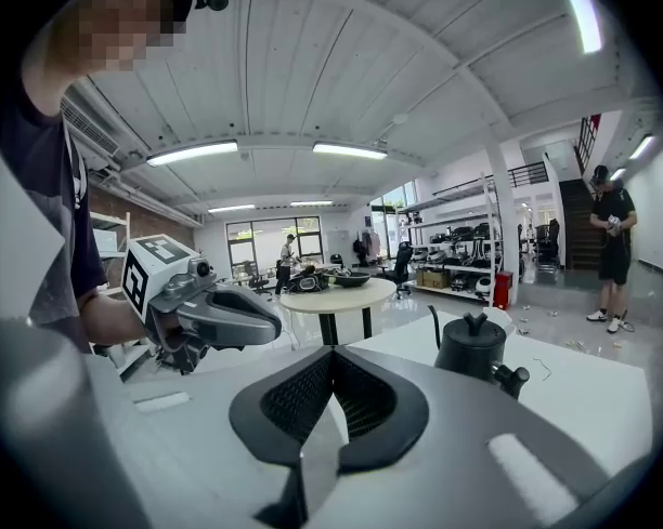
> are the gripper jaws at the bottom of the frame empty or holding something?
Empty
> In terms of distance to the camera, which is greater: the spot at (460, 268) or the kettle near (468, 348)? Tell me briefly.
I think the spot at (460, 268).
> i need the depth for the spot at (256, 167)
Answer in cm. Tell me briefly.
Maybe 268 cm.
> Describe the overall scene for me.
This is a wide fisheye view of a bright, white-ceilinged workshop or lab, taken from a gripper over a white work surface. Someone close by on the left is using another gripper device with black-and-white markers on it, and other people are standing further back. Behind them are a round table, storage shelves full of gear and a staircase on the right, with some small litter on the floor.
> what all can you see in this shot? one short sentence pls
Gripper jaws, a black kettle on a white table, a second handheld gripper with a marker cube, a round table, office chairs, loaded shelves, a staircase and a few people.
